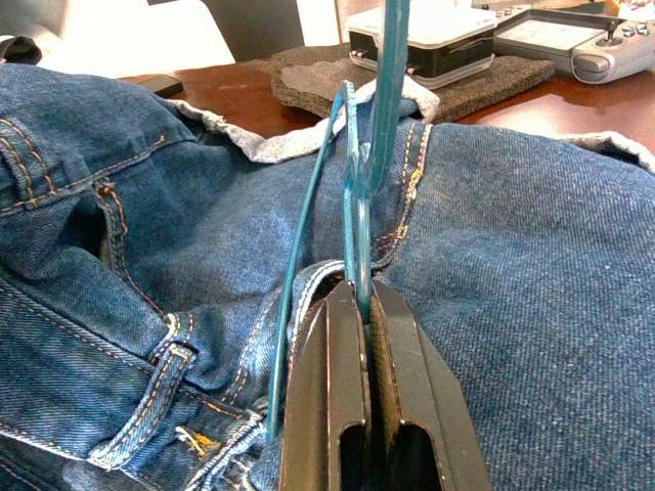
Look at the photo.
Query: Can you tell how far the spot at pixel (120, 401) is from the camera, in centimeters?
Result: 13 centimeters
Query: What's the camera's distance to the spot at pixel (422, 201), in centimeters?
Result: 17 centimeters
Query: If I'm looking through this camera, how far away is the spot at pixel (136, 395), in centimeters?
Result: 13 centimeters
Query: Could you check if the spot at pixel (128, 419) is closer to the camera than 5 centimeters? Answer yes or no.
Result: no
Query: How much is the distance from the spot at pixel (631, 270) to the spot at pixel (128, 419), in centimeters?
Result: 16 centimeters
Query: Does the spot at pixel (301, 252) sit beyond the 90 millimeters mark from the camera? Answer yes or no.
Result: yes
